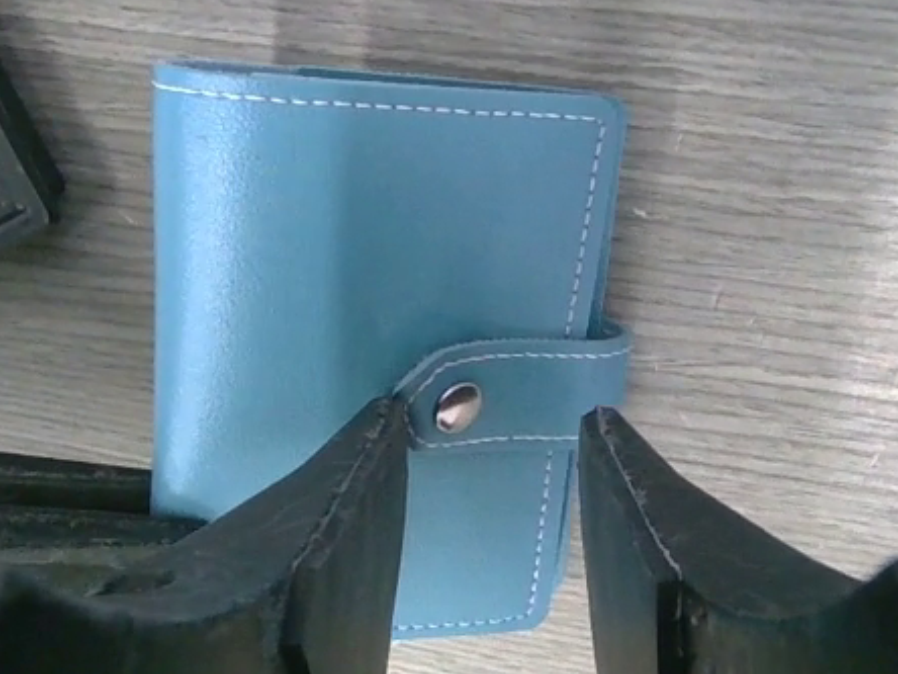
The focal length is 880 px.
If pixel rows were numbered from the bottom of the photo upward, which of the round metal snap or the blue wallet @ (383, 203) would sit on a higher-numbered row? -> the blue wallet
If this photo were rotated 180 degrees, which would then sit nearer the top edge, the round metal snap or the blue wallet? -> the round metal snap
